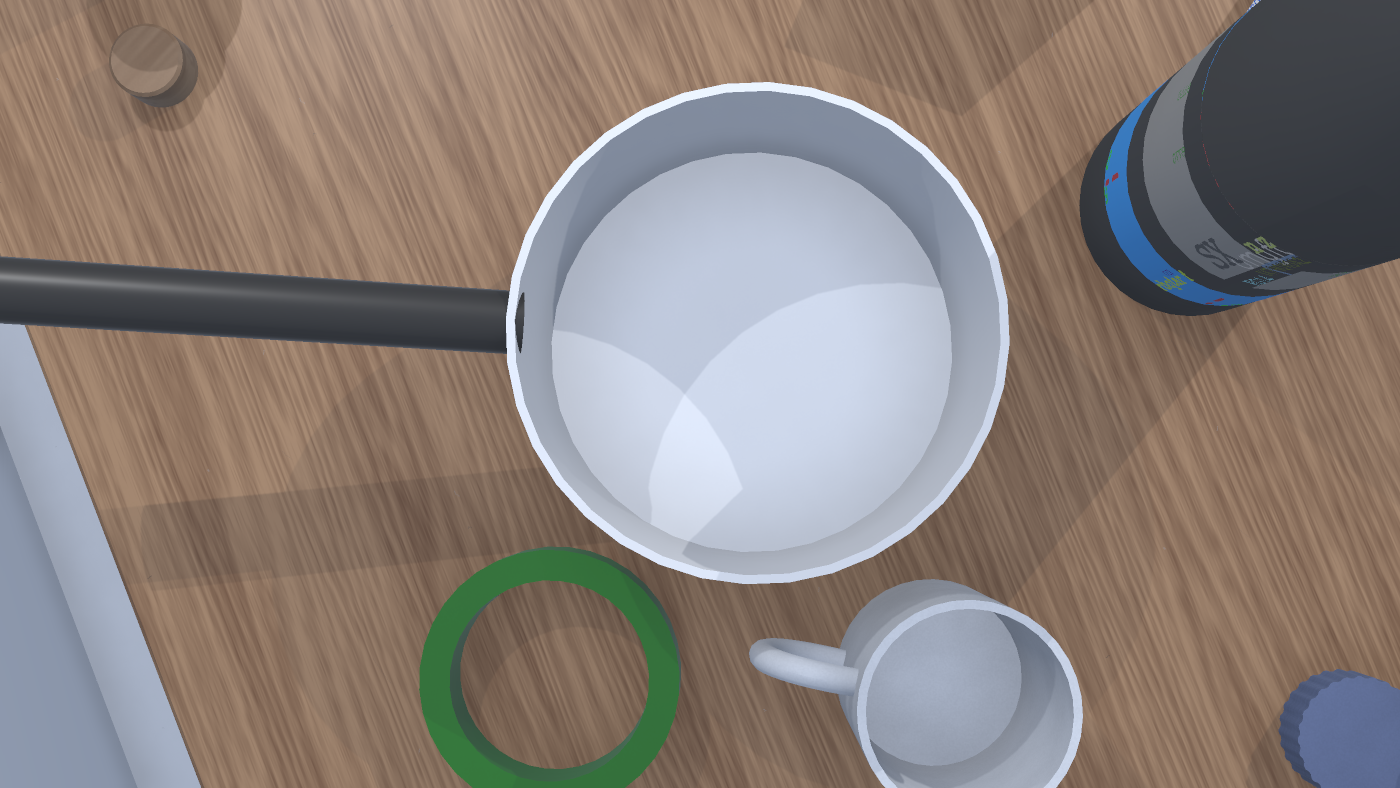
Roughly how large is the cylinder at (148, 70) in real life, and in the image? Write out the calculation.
Actual span ≈ 2.9 cm
Edge pixels: (131, 94), (175, 36)
Span in pixels = √((175 − 131)² + (94 − 36)²) = 73 px
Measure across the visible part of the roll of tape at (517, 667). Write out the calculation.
Actual span ≈ 9.9 cm
Edge pixels: (420, 667), (680, 667)
Span in pixels = 680 − 420 = 260 px
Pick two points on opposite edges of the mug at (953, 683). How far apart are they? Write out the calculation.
Actual span ≈ 9.6 cm
Edge pixels: (792, 683), (1077, 683)
Span in pixels = 1077 − 792 = 285 px
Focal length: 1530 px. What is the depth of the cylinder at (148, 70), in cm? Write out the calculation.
Distance = focal length × actual span ÷ span in pixels = 1530 × 2.9 ÷ 73 = 60.8 cm
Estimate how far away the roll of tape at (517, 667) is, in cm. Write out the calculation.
Distance = focal length × actual span ÷ span in pixels = 1530 × 9.9 ÷ 260 = 58.3 cm
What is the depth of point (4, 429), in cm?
133.4
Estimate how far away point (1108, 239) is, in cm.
58.2
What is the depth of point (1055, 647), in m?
0.51
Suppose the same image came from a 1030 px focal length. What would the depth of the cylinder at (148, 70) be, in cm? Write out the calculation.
Distance = focal length × actual span ÷ span in pixels = 1030 × 2.9 ÷ 73 = 40.9 cm
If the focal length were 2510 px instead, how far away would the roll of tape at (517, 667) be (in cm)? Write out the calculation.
Distance = focal length × actual span ÷ span in pixels = 2510 × 9.9 ÷ 260 = 95.6 cm
